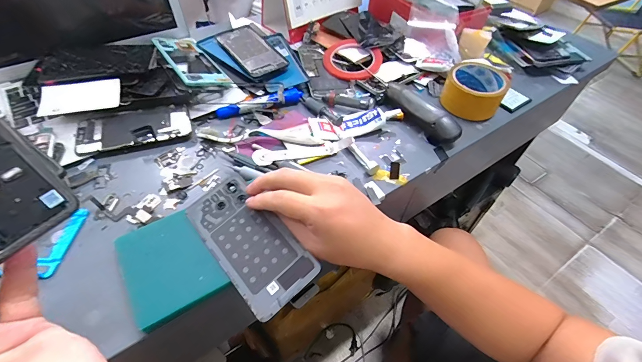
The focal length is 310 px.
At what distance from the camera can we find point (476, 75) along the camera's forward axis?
0.53 meters

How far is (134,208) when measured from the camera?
36.8 centimetres

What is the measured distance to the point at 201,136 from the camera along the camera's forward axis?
0.44 m

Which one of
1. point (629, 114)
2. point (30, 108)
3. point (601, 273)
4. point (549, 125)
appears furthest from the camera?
point (629, 114)

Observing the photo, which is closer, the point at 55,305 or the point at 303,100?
the point at 55,305

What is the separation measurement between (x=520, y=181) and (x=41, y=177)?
1.61 metres

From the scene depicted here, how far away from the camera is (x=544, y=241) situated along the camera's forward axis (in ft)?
3.88

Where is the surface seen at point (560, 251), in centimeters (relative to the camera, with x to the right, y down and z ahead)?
(90.7, 26.8, 116.0)

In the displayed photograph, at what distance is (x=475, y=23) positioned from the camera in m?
0.61

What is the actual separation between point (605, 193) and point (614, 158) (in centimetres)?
29.6

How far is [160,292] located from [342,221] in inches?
7.38

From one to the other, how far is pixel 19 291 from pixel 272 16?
61.1 centimetres

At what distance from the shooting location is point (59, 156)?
0.41 m

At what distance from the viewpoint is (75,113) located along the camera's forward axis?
45.1 centimetres

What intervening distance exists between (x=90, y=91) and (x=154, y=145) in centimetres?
12.9

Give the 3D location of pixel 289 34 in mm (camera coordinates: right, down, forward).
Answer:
(-64, -295, 634)

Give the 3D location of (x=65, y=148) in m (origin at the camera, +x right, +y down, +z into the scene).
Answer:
(-0.333, -0.042, 0.414)

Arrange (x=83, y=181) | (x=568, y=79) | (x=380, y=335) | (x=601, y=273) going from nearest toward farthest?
(x=83, y=181), (x=568, y=79), (x=380, y=335), (x=601, y=273)

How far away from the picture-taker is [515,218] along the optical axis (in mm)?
1257

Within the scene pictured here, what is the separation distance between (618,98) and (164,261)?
2.54 metres

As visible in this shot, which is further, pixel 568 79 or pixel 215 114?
pixel 568 79

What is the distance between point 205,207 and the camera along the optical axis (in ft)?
1.16

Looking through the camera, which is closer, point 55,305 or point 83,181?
point 55,305
